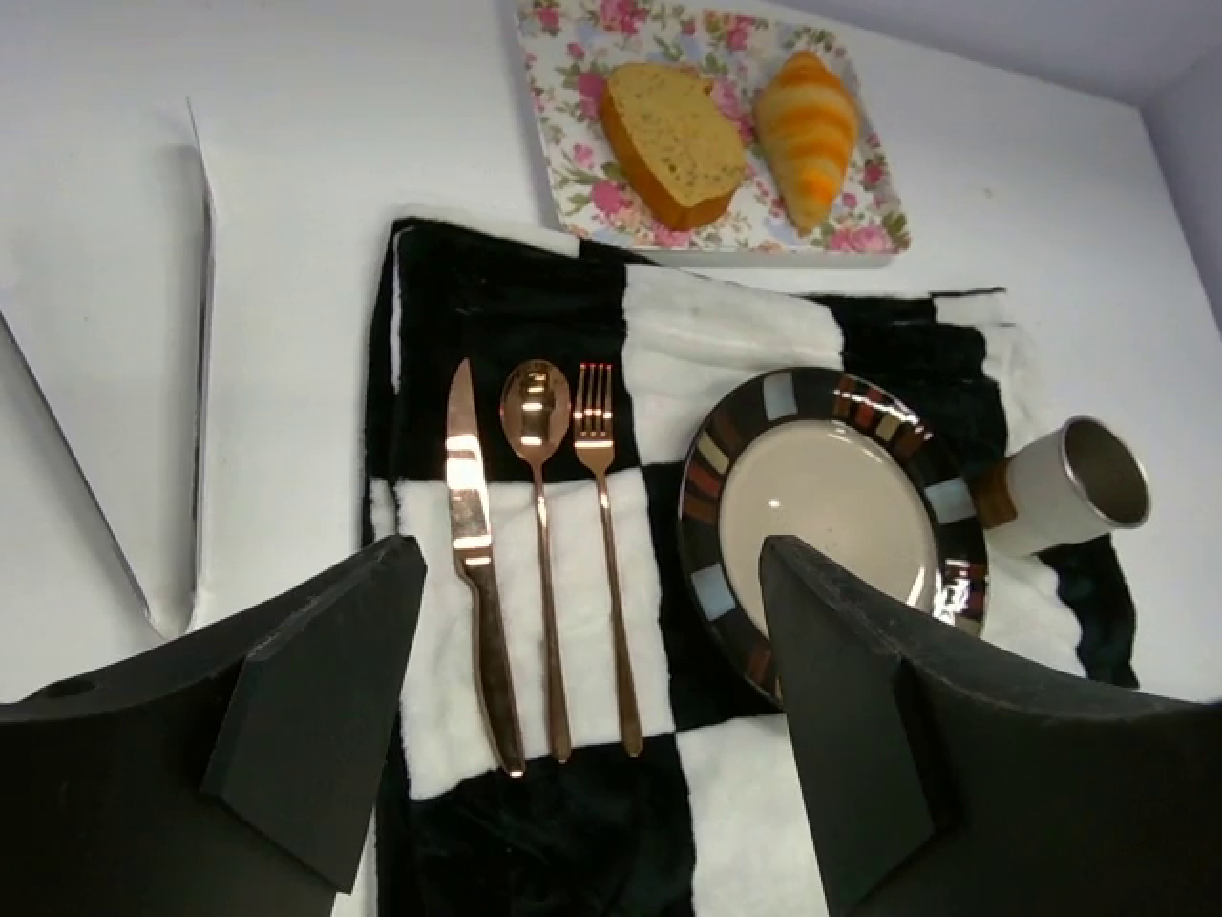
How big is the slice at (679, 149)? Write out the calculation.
Actual span ≈ 12.0 cm
Edges: (637, 64), (713, 218)
Span in the image = √((713 - 637)² + (218 - 64)²) = 172 px
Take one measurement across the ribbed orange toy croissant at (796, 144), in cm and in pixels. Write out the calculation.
Actual span ≈ 7.1 cm
Edges: (765, 158), (855, 120)
Span in the image = √((855 - 765)² + (158 - 120)²) = 98 px
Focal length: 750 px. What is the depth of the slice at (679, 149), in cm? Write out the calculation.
Distance = focal length × actual span / span in the image = 750 × 12.0 / 172 = 52.3 cm
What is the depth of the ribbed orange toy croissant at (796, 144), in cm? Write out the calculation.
Distance = focal length × actual span / span in the image = 750 × 7.1 / 98 = 54.3 cm
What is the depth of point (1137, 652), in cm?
55.0
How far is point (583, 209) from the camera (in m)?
0.488
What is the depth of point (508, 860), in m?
0.347
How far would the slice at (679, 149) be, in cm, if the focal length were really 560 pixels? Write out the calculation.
Distance = focal length × actual span / span in the image = 560 × 12.0 / 172 = 39.1 cm
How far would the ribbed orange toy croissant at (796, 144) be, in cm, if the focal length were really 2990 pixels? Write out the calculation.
Distance = focal length × actual span / span in the image = 2990 × 7.1 / 98 = 216.6 cm
